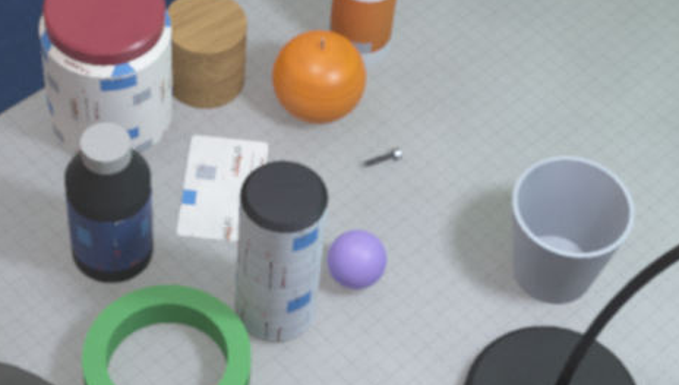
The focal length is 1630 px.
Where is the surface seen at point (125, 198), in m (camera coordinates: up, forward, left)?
(-0.004, 1.020, 0.133)

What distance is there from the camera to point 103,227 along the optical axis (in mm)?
1033

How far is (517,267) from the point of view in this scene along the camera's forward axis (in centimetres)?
109.3

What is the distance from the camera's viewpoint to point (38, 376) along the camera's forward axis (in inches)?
40.25

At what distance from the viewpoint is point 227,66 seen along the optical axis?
1147 millimetres

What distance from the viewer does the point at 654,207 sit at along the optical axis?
115.6cm

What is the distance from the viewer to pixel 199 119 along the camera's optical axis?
3.844 feet

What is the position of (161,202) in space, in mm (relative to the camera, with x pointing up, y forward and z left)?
(-7, 1127, 122)

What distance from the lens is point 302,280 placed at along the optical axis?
1.012 metres

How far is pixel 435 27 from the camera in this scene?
1241 mm

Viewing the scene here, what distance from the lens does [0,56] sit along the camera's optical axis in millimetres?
2356
